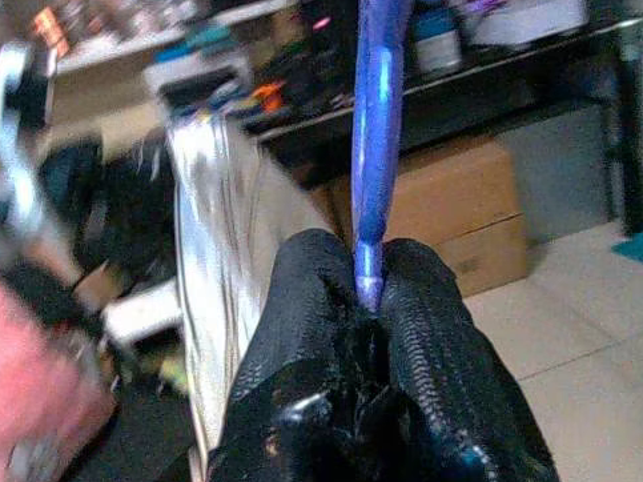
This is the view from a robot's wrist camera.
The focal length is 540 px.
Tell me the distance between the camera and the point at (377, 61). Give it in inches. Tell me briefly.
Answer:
It's about 2.8 inches away.
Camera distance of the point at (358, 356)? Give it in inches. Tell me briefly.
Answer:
2.6 inches.
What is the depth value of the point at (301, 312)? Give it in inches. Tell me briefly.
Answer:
2.8 inches from the camera.
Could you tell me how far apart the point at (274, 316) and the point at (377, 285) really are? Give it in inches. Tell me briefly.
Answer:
My estimate is 0.7 inches.
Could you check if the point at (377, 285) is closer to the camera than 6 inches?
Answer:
Yes
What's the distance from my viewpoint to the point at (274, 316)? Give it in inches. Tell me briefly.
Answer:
It's 2.8 inches away.
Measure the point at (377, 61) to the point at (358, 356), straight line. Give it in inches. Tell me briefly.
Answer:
Around 1.5 inches.
